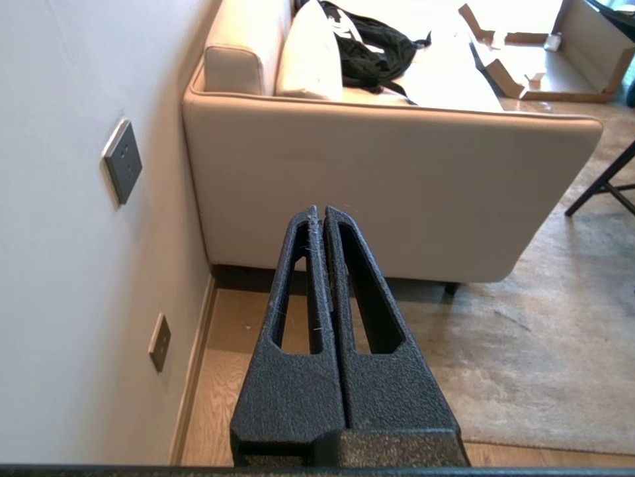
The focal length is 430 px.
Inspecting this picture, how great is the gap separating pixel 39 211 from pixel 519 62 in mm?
2670

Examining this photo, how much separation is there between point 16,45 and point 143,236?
0.378 metres

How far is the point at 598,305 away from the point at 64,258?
1529 mm

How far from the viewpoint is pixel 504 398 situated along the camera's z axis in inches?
46.70

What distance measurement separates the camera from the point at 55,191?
421 millimetres

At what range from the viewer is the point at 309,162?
0.939 m

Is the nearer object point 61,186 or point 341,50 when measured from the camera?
point 61,186

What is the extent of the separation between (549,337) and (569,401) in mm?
193

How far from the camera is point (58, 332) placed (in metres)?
0.444

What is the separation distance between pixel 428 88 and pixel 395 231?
1.929ft

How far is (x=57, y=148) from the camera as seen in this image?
0.419m

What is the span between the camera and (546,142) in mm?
899

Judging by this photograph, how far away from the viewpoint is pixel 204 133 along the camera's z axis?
884mm

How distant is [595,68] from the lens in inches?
92.28

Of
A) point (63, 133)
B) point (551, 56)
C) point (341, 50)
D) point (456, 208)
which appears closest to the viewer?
point (63, 133)

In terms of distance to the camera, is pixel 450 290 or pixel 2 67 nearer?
pixel 2 67

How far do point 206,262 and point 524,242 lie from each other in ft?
2.770

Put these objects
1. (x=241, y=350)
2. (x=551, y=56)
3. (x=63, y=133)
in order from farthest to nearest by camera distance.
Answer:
(x=551, y=56), (x=241, y=350), (x=63, y=133)

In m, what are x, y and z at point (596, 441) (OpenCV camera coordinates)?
(0.703, 0.513, 1.135)

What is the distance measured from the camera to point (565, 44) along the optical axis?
8.508 feet

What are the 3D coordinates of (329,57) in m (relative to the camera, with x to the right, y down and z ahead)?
(0.026, -0.454, 1.097)

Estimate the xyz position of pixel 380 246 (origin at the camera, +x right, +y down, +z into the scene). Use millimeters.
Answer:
(159, 21, 1141)

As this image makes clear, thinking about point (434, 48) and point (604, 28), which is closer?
point (434, 48)
